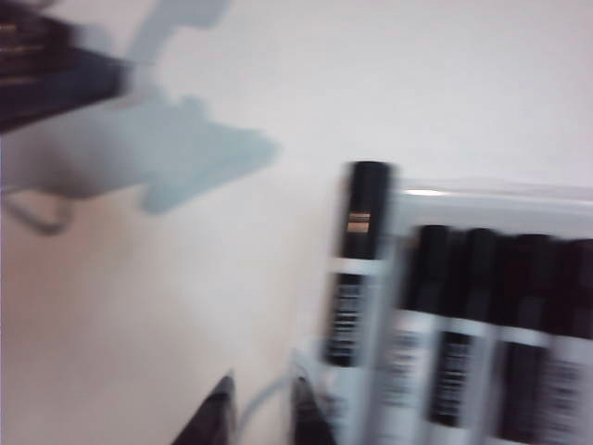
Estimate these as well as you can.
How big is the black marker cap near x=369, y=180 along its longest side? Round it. I'd guess 4 centimetres.
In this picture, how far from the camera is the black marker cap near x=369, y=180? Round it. Depth: 16 centimetres.
